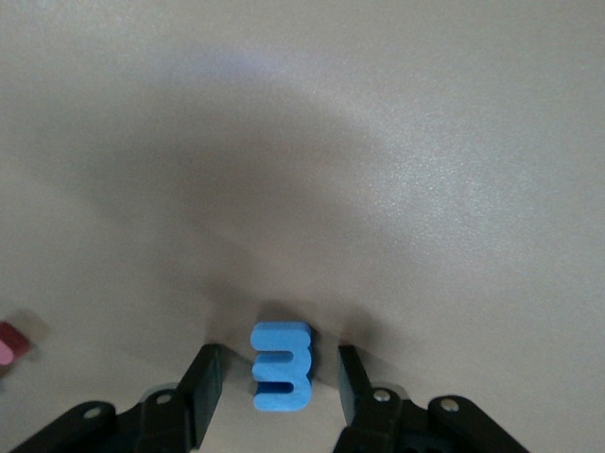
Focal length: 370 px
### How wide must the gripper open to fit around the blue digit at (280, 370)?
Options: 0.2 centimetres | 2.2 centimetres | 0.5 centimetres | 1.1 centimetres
2.2 centimetres

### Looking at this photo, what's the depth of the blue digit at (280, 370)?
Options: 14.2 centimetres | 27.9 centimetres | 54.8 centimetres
14.2 centimetres

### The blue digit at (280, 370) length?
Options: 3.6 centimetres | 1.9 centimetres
3.6 centimetres

